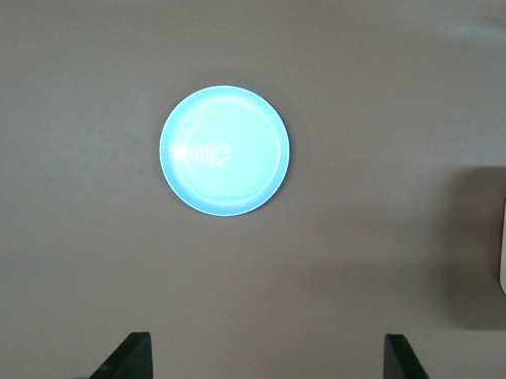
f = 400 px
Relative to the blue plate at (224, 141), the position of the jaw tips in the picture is lower.
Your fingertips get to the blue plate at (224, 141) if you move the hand 3.5 inches left, 4.8 inches up and 16.7 inches forward.
